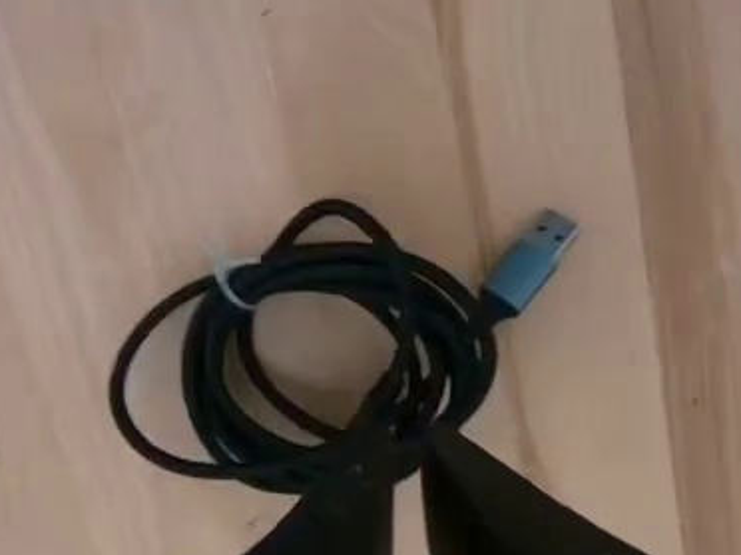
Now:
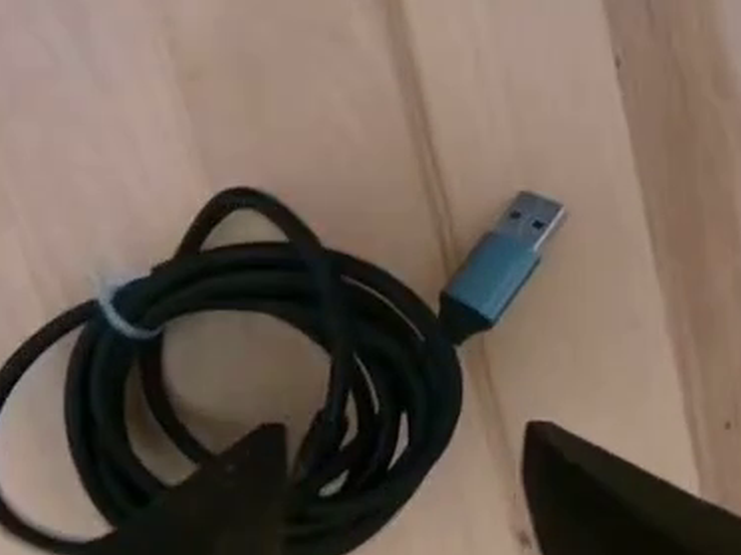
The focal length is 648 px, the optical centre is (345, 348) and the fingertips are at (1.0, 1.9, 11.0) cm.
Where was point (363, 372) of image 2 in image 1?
[418, 345]
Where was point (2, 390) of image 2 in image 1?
[136, 347]
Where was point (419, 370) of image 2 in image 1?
[462, 345]
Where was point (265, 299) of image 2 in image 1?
[344, 285]
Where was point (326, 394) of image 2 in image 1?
[384, 361]
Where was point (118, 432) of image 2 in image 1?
[221, 384]
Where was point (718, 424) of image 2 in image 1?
[687, 400]
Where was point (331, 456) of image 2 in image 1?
[388, 408]
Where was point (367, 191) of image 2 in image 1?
[425, 199]
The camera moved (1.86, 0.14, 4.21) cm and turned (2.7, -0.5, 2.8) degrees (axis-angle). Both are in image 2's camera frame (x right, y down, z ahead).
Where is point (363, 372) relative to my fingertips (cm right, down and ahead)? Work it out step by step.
Match in image 1: (418, 345)
Lens distortion: small
With the camera's turn undone = (418, 345) rotated by (-2.7, 0.5, -2.8) degrees = (424, 372)
Shift in x = 424 - 363 = 61 px
Pixels from centre = 424 - 345 = 79 px
Depth = (focal length · move right - pixels from centre · move ahead) / shift = (648 · 1.86 - 79 · 4.21) / 61 = (1205.28 - 332.59) / 61 = 872.69 / 61 = 14.3 cm
Right of the camera = (x - centre x) · depth / focal length = (363 - 345) · 14.3 / 648 = 0.4 cm
Down from the camera = (y - centre y) · depth / focal length = (372 - 348) · 14.3 / 648 = 0.5 cm
From the fingertips = (right, down, depth) - fingertips = (0.4, 0.5, 14.3) - (1.0, 1.9, 11.0) = (-0.6, -1.4, 3.3) cm
Would the fingertips close on that exact spot? no
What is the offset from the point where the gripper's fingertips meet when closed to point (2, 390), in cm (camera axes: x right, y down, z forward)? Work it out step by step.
Match in image 1: (136, 347)
Lens distortion: small
With the camera's turn undone = (136, 347) rotated by (-2.7, 0.5, -2.8) degrees = (143, 388)
Shift in x = 143 - 2 = 141 px
Pixels from centre = 143 - 345 = -202 px
Depth = (focal length · move right - pixels from centre · move ahead) / shift = (648 · 1.86 - (-202) · 4.21) / 141 = (1205.28 - (-850.42)) / 141 = 2055.7 / 141 = 14.6 cm
Right of the camera = (x - centre x) · depth / focal length = (2 - 345) · 14.6 / 648 = -7.7 cm
Down from the camera = (y - centre y) · depth / focal length = (390 - 348) · 14.6 / 648 = 0.9 cm
From the fingertips = (right, down, depth) - fingertips = (-7.7, 0.9, 14.6) - (1.0, 1.9, 11.0) = (-8.7, -1.0, 3.6) cm
Would the fingertips close on that exact spot? no
